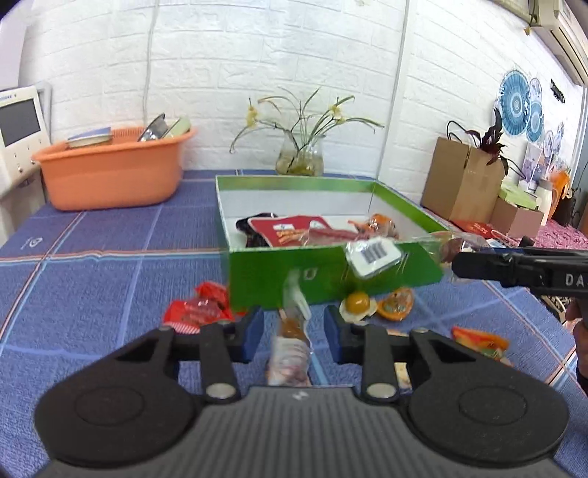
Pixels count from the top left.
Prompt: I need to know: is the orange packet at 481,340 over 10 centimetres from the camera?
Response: yep

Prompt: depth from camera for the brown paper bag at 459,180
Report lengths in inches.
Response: 28.5 inches

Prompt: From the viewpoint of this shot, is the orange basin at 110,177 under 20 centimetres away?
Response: nope

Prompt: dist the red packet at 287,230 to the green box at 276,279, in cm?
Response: 11.4 centimetres

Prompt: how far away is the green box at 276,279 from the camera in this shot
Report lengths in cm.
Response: 23.7 centimetres

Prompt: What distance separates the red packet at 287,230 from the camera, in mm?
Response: 340 millimetres

